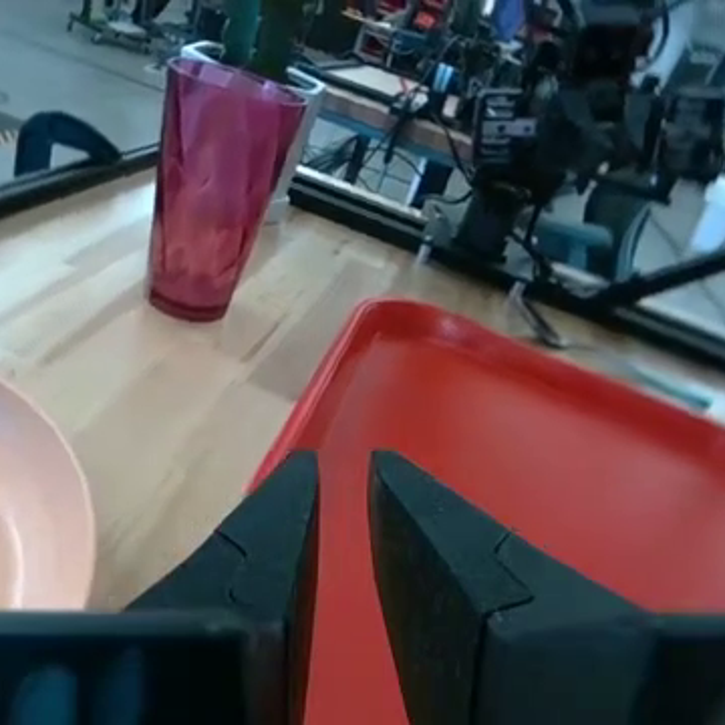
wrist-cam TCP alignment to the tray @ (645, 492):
229 millimeters right and 173 millimeters down.
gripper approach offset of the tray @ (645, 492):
289 millimeters.
